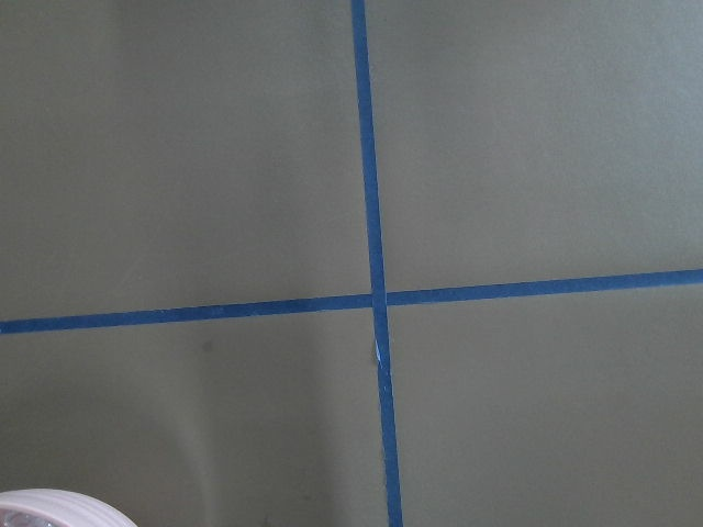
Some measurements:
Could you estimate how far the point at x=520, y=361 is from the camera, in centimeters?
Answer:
36.7 centimeters
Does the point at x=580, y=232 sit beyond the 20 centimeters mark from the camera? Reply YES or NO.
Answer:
YES
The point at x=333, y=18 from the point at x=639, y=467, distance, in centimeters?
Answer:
39.8 centimeters
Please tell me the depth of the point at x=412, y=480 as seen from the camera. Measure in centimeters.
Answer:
36.6 centimeters
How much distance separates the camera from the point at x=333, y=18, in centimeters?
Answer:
38.7 centimeters
